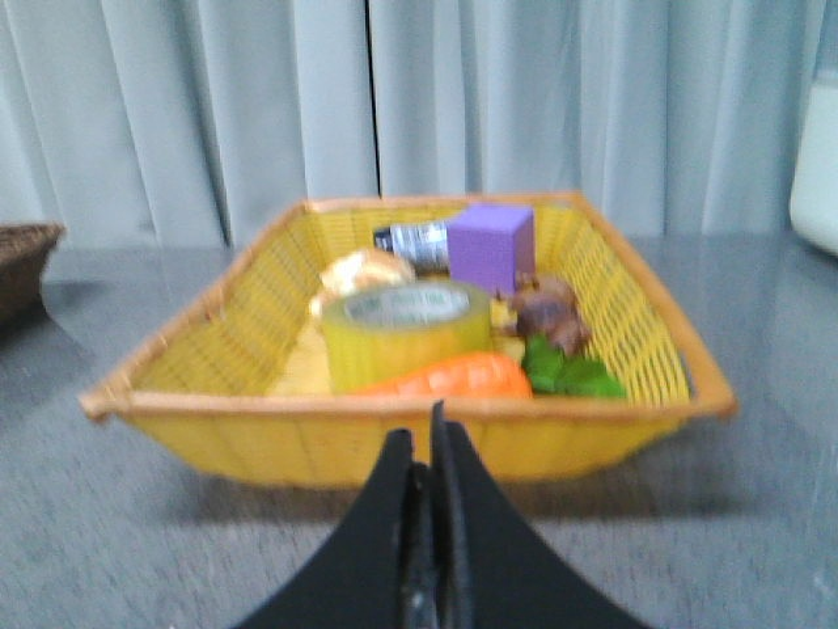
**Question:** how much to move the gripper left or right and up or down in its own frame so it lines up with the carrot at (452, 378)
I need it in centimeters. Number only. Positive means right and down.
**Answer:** [1.6, 9.1]

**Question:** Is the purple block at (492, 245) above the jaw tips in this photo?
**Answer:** Yes.

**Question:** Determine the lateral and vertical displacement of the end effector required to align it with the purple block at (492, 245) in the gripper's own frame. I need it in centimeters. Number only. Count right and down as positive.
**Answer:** [5.9, 7.5]

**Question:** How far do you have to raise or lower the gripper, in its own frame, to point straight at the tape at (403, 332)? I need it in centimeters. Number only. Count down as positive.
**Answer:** 7.6

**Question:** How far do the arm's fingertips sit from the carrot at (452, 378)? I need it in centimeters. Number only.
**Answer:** 23.3

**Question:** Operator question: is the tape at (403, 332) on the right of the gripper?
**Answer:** No.

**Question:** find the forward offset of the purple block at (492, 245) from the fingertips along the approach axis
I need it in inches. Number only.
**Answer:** 16.5

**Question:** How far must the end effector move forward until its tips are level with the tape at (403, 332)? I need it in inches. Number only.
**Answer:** 9.5

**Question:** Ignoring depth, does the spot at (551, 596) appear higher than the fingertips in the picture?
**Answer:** No.

